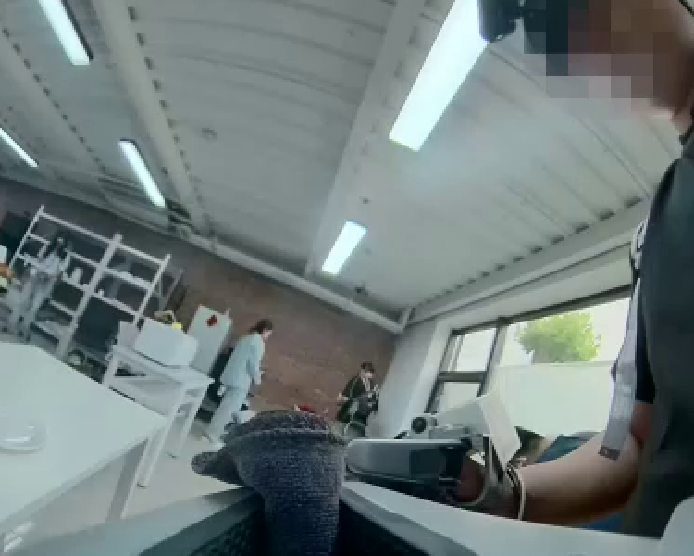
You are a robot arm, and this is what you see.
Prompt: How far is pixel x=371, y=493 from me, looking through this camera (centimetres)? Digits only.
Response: 7.8

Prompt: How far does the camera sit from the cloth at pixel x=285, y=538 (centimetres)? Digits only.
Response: 6.3

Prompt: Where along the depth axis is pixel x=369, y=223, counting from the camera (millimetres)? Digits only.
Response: 3456

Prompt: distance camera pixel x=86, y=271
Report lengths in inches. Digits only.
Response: 140.4

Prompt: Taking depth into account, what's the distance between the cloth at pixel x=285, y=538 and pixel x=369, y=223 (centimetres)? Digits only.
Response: 348.4

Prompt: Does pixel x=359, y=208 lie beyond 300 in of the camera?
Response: Nope.

